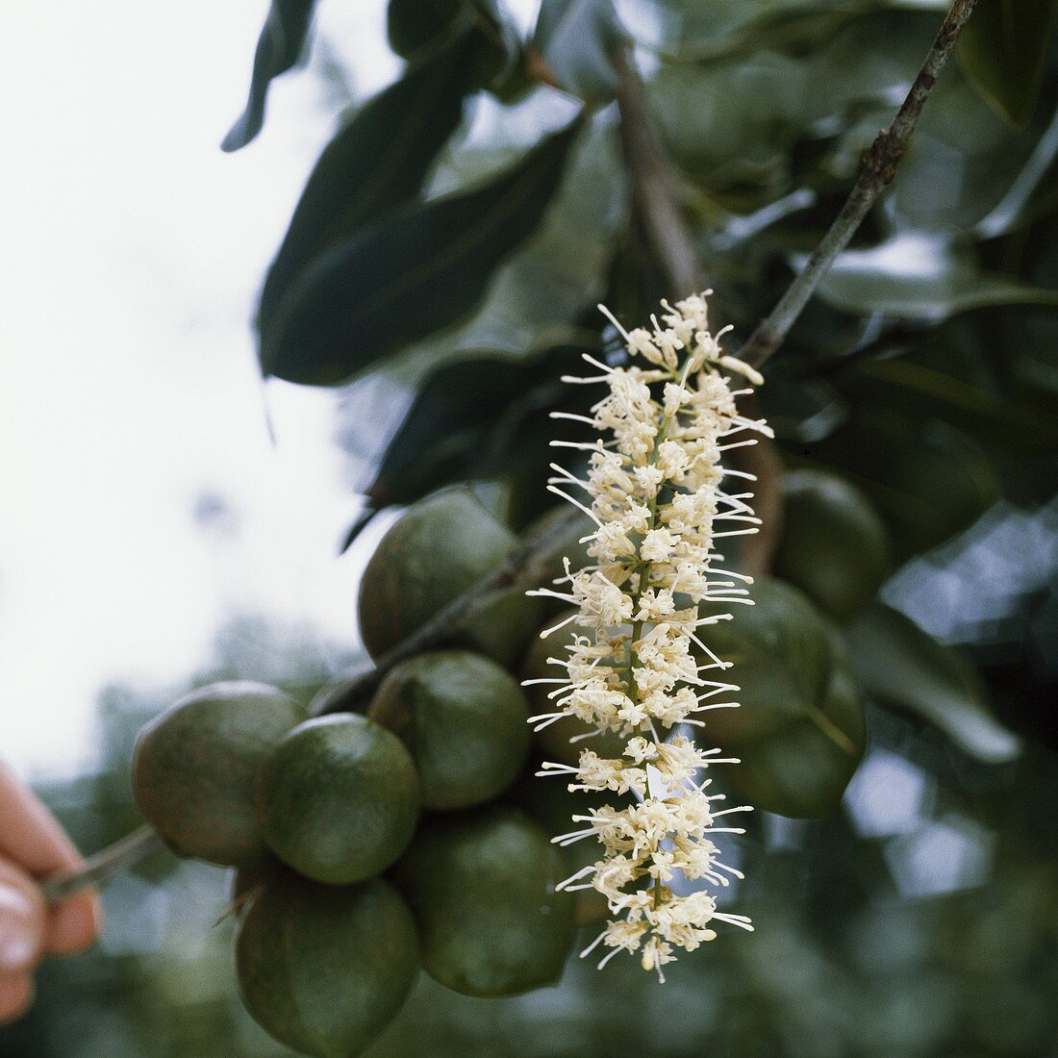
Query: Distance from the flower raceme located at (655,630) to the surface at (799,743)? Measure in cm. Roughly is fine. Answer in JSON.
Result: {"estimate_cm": 12}
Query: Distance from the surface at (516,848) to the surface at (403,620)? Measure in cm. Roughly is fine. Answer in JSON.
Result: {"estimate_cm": 7}
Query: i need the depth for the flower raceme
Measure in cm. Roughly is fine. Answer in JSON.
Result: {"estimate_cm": 32}
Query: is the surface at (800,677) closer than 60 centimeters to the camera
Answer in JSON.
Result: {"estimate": true}
